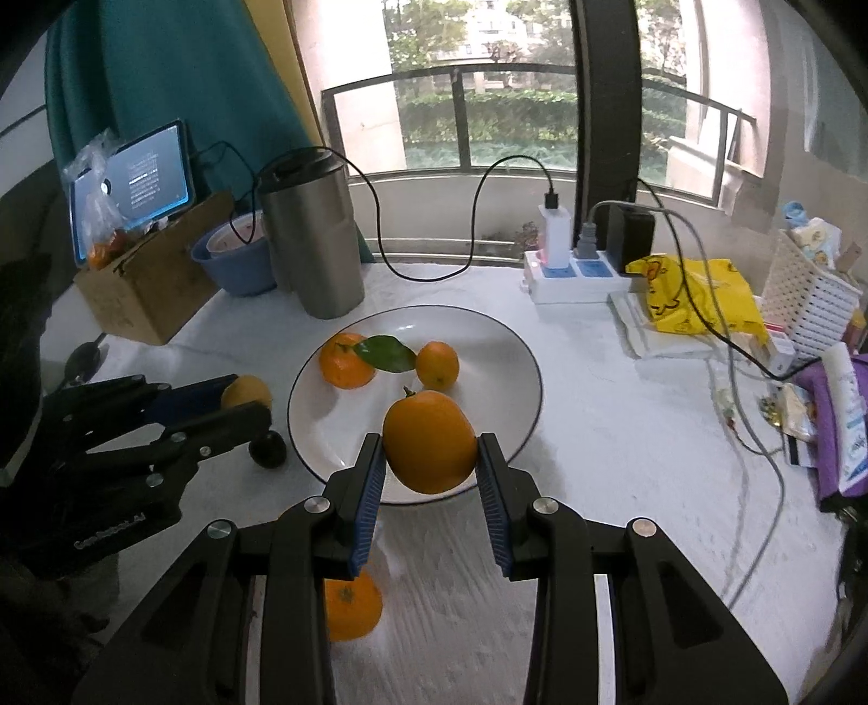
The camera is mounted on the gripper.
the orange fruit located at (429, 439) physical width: 31 mm
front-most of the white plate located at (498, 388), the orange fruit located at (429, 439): the orange fruit
